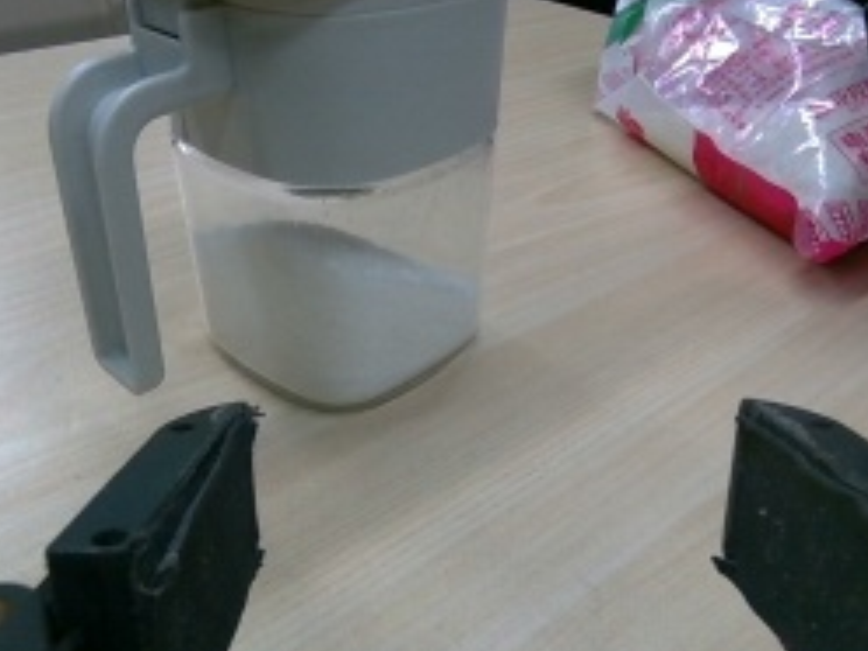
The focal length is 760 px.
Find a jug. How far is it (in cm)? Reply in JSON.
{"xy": [316, 75], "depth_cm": 15.0}
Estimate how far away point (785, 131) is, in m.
0.290
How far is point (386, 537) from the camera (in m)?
0.179
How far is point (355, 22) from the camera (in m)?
0.146
